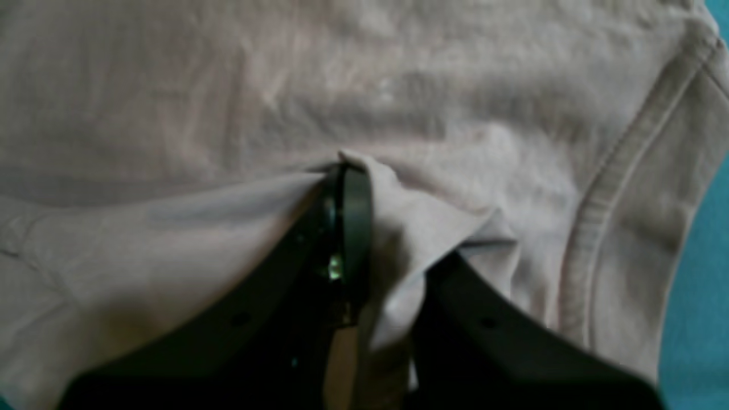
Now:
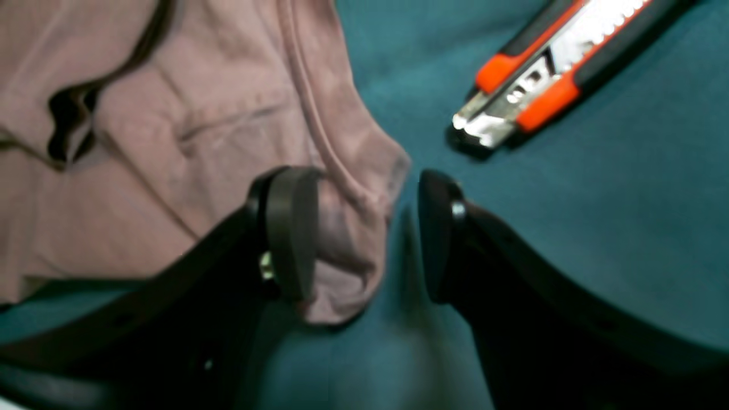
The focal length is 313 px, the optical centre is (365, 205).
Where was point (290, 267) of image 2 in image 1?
on the gripper
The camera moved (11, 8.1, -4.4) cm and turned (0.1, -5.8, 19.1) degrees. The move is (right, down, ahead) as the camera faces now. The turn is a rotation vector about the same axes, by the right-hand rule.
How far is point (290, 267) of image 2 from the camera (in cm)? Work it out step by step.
Same point in image 1: it moves with the camera, so can't triangulate
Depth ≈ 8.4 cm
